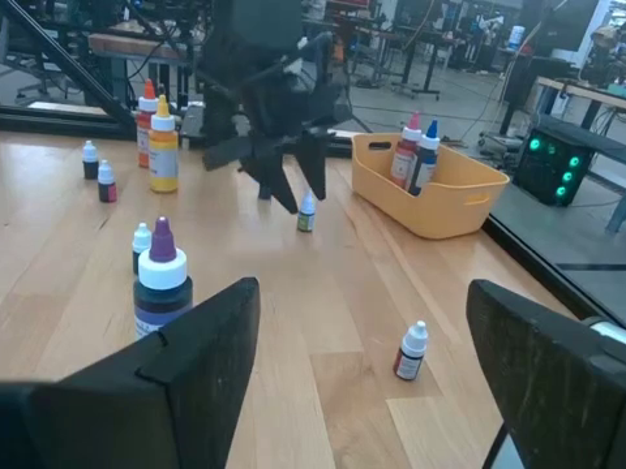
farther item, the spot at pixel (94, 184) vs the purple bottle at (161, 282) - the spot at pixel (94, 184)
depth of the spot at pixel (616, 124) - 10.0 ft
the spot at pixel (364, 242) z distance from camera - 1.6 ft
